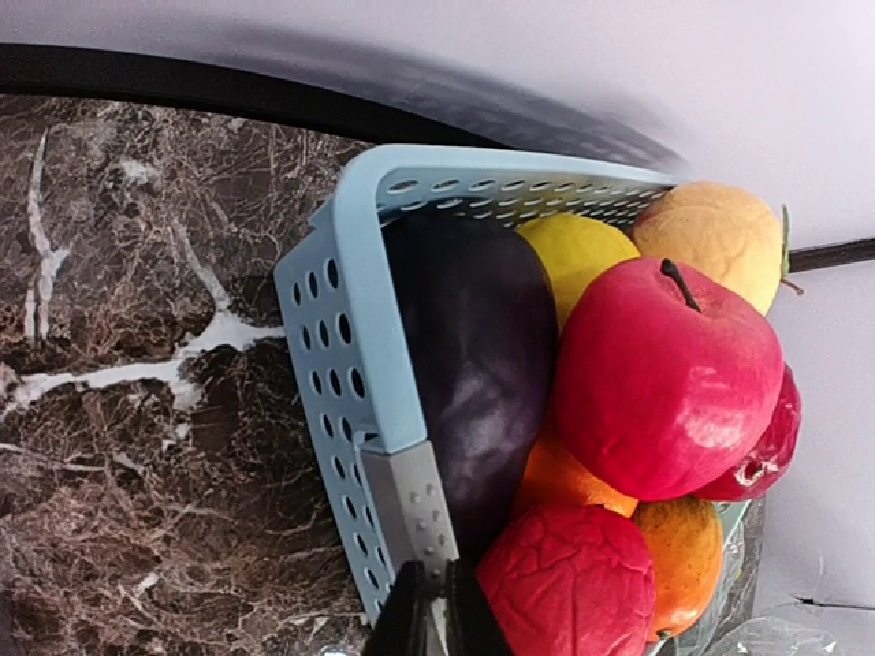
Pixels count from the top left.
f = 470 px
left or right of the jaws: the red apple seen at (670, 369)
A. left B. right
B
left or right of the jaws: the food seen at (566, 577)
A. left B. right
B
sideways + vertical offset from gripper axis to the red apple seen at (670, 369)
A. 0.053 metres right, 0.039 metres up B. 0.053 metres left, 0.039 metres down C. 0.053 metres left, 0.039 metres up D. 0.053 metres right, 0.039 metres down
A
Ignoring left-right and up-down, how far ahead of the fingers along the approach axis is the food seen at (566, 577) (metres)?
0.011 metres.
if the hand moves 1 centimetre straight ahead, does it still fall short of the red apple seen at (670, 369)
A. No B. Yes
B
